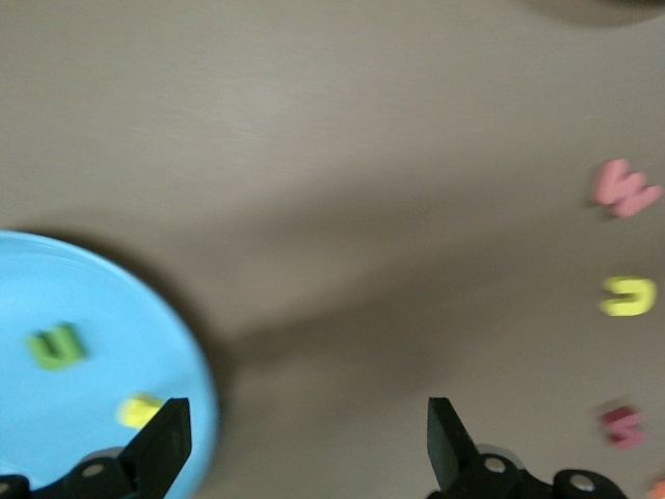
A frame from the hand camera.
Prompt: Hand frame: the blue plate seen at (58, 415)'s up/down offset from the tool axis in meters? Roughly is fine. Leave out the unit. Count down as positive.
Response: 0.04

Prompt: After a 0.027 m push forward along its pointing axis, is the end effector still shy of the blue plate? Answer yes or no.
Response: Yes

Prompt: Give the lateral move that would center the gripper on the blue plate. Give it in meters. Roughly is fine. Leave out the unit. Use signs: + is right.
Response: -0.15

